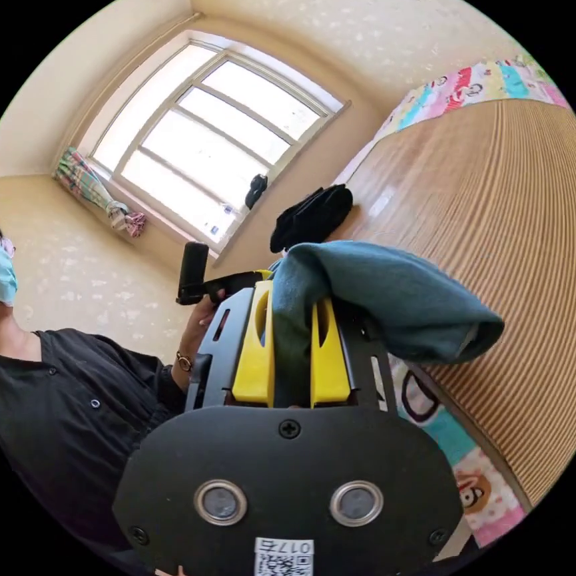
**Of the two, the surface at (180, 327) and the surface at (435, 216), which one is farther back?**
the surface at (180, 327)

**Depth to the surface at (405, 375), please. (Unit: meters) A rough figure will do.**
0.18 metres

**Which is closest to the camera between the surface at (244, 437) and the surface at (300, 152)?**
the surface at (244, 437)

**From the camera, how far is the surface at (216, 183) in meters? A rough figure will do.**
1.21 metres

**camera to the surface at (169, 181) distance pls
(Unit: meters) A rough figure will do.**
1.14 metres

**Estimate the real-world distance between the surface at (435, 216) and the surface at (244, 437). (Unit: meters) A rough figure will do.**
0.37 metres

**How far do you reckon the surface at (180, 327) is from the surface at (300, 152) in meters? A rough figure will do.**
1.37 metres

